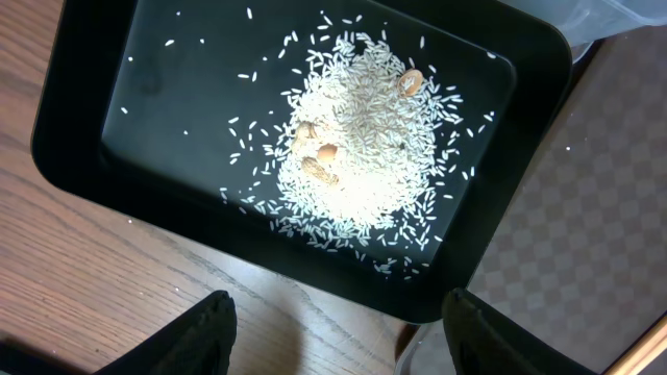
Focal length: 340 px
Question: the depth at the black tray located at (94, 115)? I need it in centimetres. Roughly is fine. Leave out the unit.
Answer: 22

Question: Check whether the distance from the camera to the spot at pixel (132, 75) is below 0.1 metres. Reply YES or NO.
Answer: NO

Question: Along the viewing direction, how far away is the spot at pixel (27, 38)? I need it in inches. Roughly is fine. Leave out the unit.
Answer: 9

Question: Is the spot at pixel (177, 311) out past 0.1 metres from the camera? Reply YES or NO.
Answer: YES

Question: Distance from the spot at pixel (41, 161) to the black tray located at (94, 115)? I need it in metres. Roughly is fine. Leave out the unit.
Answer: 0.04

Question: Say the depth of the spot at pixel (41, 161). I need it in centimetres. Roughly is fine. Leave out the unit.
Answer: 20

